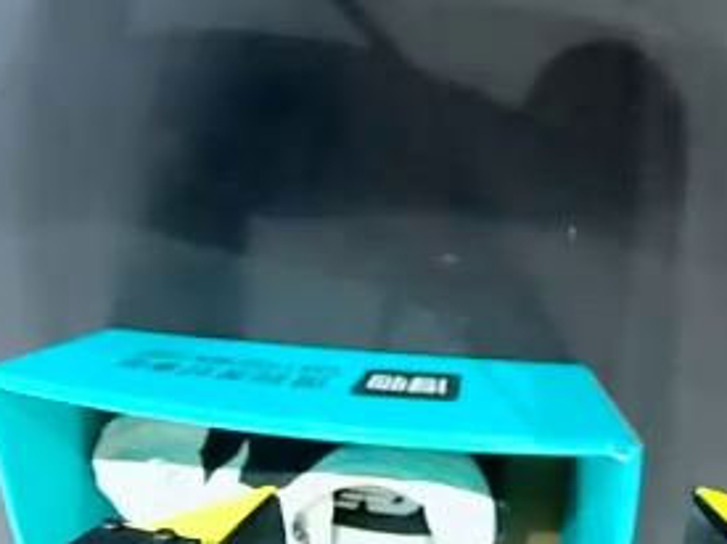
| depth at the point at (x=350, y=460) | 29.2 centimetres |
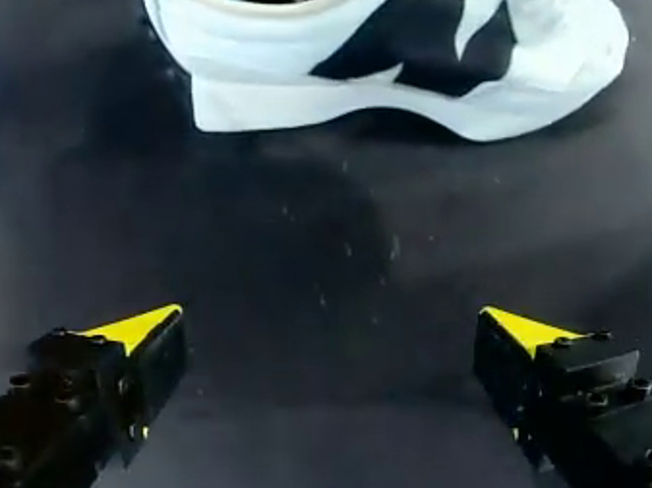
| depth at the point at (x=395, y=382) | 20.8 centimetres |
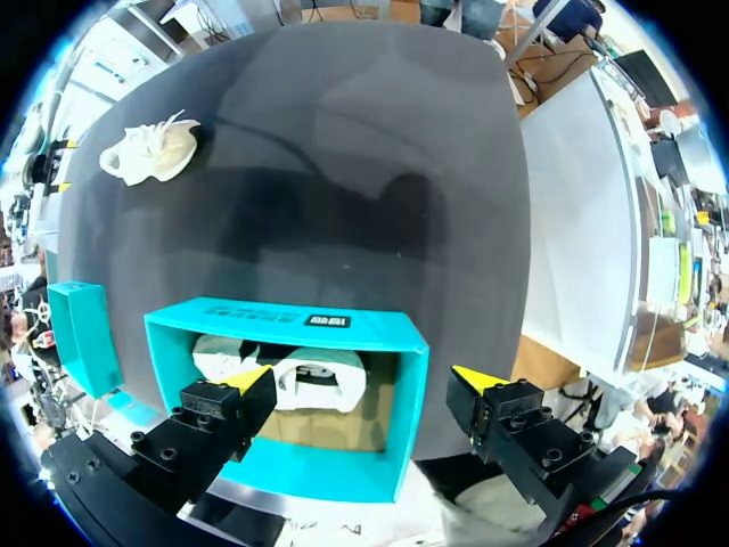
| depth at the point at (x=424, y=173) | 34.7 centimetres |
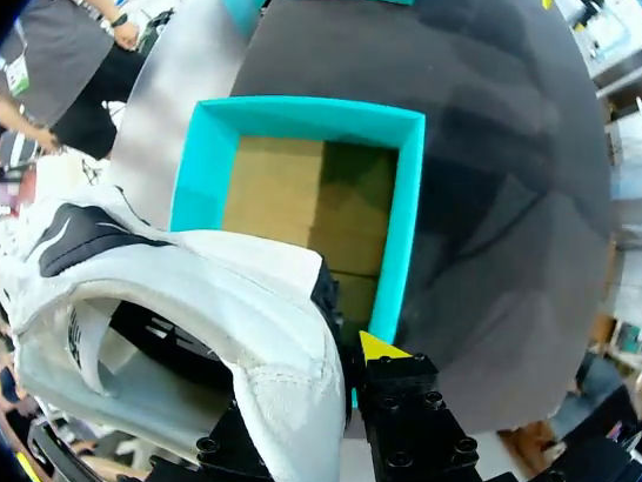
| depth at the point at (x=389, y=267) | 31.6 centimetres |
